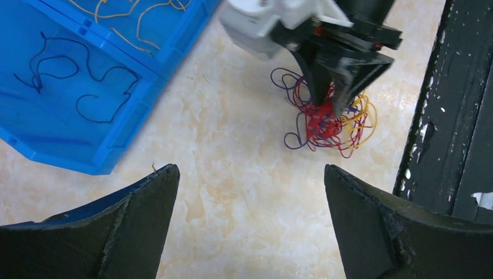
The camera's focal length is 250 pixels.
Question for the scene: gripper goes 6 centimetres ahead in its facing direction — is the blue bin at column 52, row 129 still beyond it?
Yep.

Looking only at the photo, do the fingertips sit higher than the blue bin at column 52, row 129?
Nope.

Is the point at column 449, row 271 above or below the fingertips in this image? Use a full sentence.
In the image, the point at column 449, row 271 is below the fingertips.

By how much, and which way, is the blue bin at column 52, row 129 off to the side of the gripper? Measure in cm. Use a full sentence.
The off-center distance of the blue bin at column 52, row 129 from the gripper centerline is 27.1 centimetres left.

